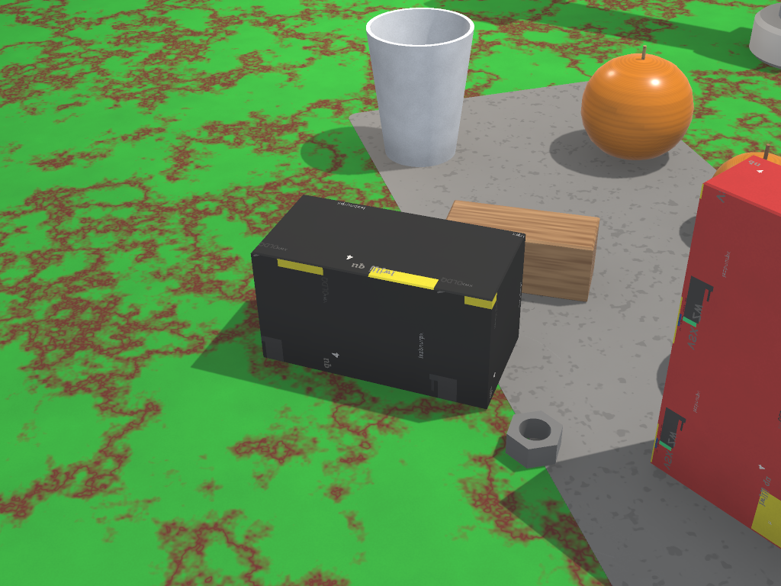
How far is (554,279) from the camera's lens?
599 millimetres

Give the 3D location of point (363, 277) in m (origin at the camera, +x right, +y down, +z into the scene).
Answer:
(-0.014, -0.008, 0.505)

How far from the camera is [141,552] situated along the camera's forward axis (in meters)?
0.45

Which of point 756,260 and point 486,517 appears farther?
point 486,517

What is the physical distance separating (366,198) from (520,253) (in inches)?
8.26

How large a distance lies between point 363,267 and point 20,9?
73.8 cm

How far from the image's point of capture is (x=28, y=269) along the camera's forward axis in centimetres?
64.7

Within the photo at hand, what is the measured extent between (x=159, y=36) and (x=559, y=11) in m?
0.41

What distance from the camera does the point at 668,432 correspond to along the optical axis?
1.547 ft

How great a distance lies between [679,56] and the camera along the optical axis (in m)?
0.92

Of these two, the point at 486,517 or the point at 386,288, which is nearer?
the point at 486,517

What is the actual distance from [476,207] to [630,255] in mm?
110

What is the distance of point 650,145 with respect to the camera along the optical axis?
0.72 meters

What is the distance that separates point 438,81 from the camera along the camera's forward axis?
703 mm

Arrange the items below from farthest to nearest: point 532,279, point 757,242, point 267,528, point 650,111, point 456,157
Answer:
point 456,157 > point 650,111 > point 532,279 > point 267,528 > point 757,242

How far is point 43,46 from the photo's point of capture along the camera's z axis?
0.97 meters

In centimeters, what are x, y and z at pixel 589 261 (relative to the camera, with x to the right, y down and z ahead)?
(11.9, -1.9, 58.5)
